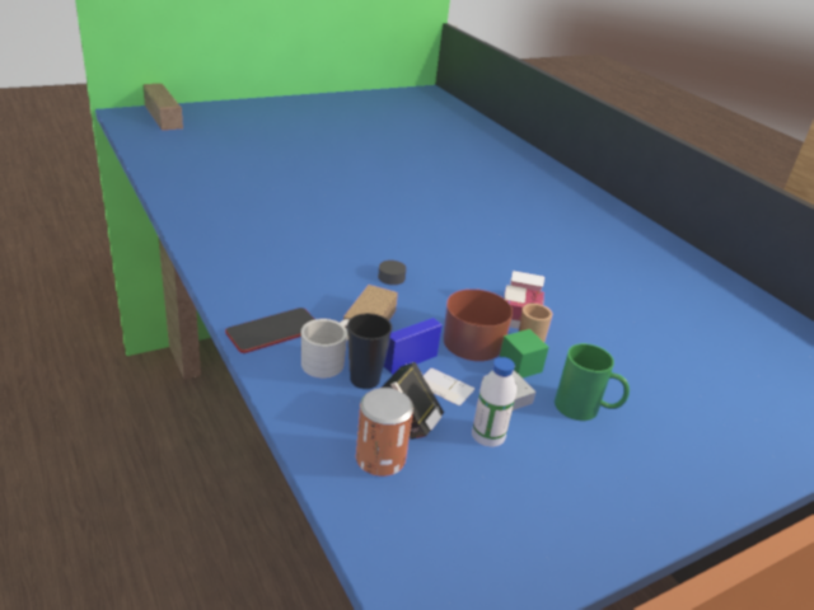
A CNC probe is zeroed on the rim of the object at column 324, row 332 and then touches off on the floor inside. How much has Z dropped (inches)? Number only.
2.5
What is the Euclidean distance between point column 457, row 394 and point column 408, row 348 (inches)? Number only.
4.4
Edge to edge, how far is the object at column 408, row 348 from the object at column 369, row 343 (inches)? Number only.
0.5
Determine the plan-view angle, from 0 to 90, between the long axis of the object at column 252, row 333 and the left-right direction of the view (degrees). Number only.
34
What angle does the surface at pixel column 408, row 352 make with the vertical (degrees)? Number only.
0
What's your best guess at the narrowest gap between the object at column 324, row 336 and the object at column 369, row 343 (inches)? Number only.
0.4
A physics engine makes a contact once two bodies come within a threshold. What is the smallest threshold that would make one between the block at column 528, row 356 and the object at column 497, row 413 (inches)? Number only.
5.0
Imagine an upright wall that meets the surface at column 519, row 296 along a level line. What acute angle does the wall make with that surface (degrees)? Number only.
90
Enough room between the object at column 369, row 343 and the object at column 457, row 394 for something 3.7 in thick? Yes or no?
no
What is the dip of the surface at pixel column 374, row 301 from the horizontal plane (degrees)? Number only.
0
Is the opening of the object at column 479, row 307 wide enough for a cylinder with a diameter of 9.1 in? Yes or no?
no
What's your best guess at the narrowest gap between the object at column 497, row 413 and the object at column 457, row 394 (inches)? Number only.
2.0
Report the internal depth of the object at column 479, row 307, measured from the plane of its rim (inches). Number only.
2.9
